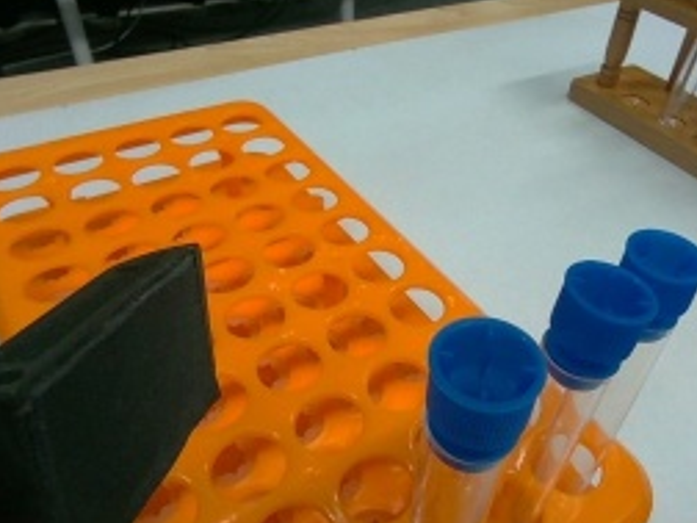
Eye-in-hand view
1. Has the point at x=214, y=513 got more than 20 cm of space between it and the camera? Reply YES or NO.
NO
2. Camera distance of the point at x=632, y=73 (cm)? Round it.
Close to 41 cm.
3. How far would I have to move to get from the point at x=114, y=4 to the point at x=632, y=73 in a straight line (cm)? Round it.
That's roughly 198 cm.
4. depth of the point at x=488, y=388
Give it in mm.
It's roughly 82 mm from the lens.
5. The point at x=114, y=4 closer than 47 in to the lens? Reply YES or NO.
NO
